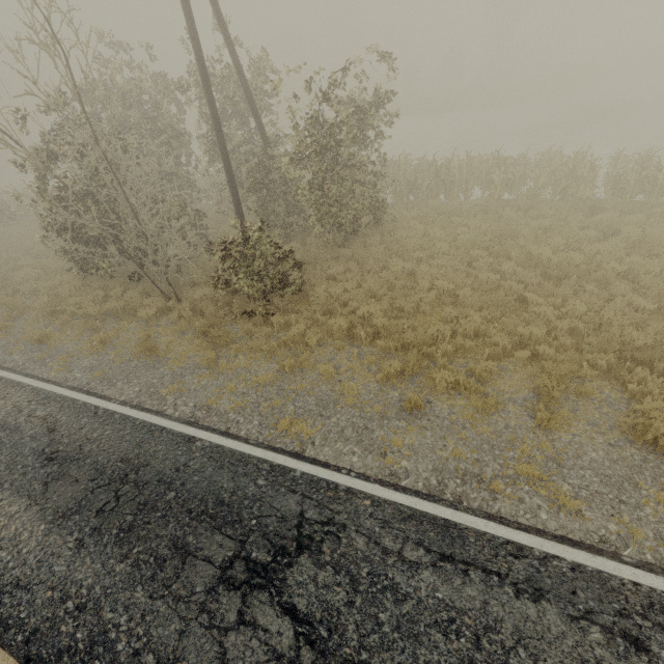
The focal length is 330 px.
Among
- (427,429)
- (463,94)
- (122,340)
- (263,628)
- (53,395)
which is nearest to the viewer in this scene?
(263,628)

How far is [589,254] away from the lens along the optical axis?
1013cm

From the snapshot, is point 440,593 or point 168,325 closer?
point 440,593

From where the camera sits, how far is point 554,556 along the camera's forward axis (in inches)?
173

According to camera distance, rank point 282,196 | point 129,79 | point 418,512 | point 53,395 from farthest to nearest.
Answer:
point 129,79 > point 282,196 > point 53,395 > point 418,512

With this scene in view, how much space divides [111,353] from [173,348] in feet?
6.30

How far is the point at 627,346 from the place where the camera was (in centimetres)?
716

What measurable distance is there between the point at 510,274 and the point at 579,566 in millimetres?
7616

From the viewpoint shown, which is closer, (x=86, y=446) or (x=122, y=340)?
(x=86, y=446)

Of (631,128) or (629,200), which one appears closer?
(629,200)

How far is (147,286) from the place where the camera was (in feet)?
40.3

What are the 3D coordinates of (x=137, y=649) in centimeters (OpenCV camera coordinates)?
(-242, 395, 413)

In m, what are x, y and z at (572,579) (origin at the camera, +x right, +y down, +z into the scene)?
(3.01, 3.10, 4.16)

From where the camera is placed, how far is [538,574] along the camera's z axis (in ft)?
13.9

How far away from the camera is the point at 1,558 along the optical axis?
5.22 metres

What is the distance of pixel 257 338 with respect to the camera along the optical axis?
30.3ft

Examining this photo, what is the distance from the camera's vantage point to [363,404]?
6969 millimetres

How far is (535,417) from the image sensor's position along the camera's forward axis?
20.3 ft

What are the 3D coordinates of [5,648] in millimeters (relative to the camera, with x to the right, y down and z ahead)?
(-4235, 4113, 4309)

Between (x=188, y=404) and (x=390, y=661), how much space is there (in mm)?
5921

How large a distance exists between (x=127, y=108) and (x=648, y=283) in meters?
19.3

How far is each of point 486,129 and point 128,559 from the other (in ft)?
114
